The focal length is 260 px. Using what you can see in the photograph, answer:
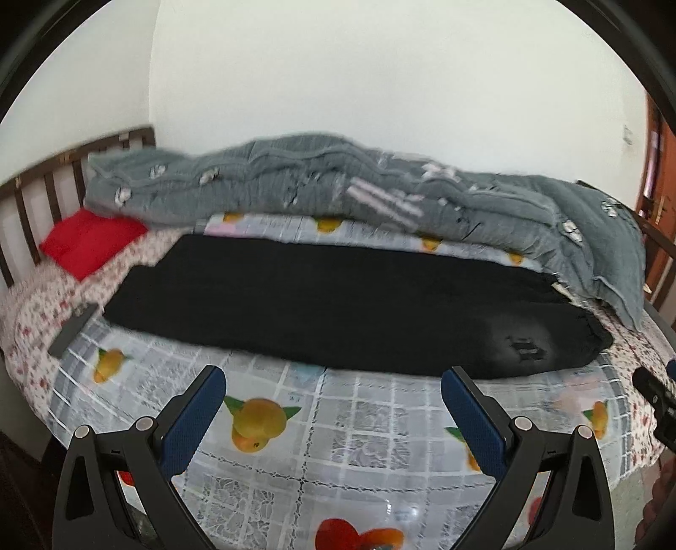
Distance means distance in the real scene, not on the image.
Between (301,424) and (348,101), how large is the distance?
840 millimetres

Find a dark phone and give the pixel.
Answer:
[72, 330]

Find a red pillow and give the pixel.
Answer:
(89, 241)

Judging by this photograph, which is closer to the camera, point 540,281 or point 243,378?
point 243,378

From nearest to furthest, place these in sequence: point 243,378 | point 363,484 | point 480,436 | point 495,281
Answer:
1. point 480,436
2. point 363,484
3. point 243,378
4. point 495,281

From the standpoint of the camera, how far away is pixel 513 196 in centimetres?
48.1

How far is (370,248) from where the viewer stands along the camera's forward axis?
54.2cm

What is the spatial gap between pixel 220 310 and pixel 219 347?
6.9cm

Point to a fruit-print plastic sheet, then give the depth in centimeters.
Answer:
(363, 427), 25.8 centimeters

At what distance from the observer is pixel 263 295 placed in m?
0.406

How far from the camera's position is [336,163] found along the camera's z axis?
56.7cm

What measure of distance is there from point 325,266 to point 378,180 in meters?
0.247

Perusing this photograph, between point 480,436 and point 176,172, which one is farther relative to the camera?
point 176,172

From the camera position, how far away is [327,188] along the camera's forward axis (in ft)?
1.857

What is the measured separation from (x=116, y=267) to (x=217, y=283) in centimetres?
34.9

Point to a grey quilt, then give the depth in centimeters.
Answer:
[359,199], 54.6 centimeters

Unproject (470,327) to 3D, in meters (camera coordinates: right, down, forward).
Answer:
(0.198, 0.050, 0.347)

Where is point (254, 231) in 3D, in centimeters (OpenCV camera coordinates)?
(-19.3, -14.7, 59.1)

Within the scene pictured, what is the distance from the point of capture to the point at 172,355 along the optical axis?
0.314 m

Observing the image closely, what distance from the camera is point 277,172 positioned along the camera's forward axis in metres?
0.611

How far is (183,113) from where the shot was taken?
733 millimetres
